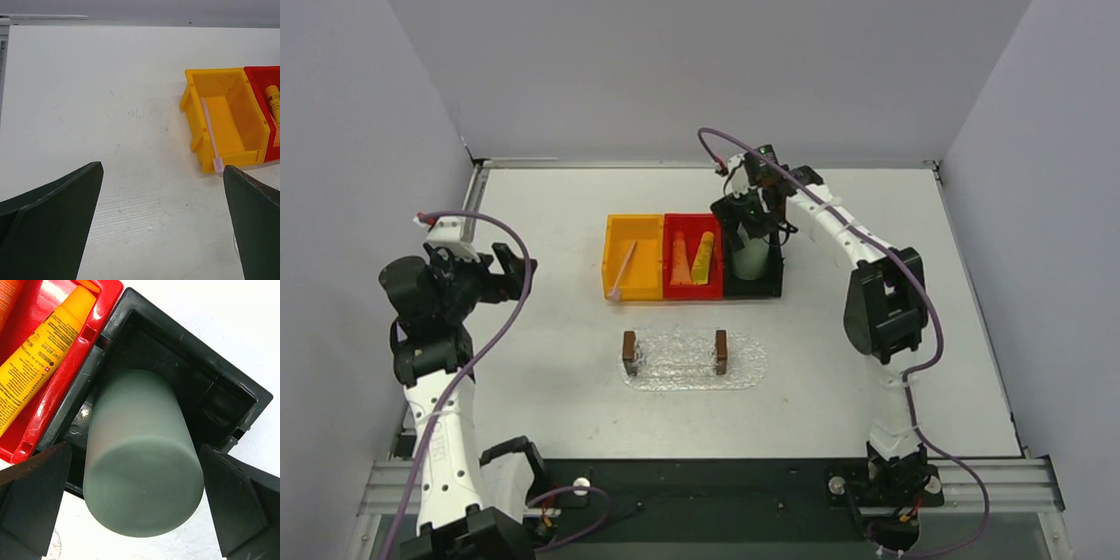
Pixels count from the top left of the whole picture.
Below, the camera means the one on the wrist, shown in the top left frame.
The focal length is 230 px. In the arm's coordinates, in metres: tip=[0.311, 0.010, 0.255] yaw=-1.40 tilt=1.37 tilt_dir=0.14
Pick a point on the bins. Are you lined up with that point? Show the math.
Bins: pixel (223, 122)
Going straight down, the gripper lands at: (141, 222)
Gap right in the picture ≈ 0.151 m
Gap up in the picture ≈ 0.198 m
Picture right, in the arm's axes = (cos(yaw), sin(yaw)) = (cos(-1.40), sin(-1.40)) = (0.170, -0.985)
Picture up, in the arm's axes = (-sin(yaw), cos(yaw)) = (0.985, 0.170)
Move = gap right × picture right + gap up × picture up = 0.151 × (0.170, -0.985) + 0.198 × (0.985, 0.170) = (0.221, -0.115) m
Goal = tip + move = (0.311, 0.010) + (0.221, -0.115) = (0.532, -0.105) m
Length of the move = √(0.221² + (-0.115)²) = 0.249 m
Lined up (within 0.02 m)? 0.249 ≥ 0.02, so no
